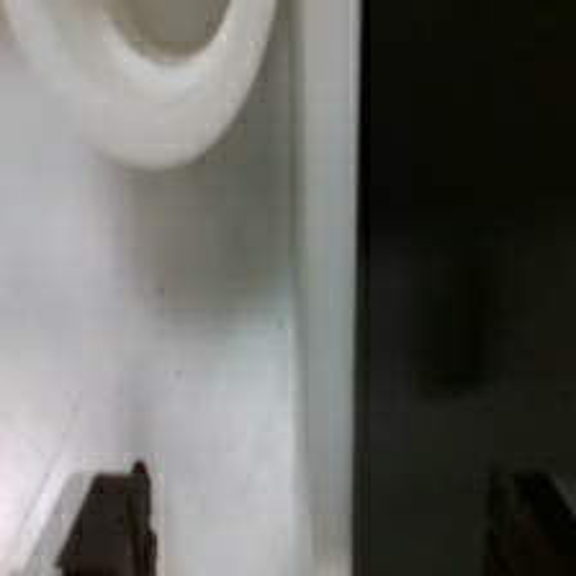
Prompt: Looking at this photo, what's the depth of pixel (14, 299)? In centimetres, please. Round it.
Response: Roughly 8 cm.

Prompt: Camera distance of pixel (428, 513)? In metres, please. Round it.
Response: The depth is 0.10 m.

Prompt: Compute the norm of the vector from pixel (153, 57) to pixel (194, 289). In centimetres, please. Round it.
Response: Close to 3 cm.

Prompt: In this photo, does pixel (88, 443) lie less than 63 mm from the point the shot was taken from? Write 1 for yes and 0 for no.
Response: 0

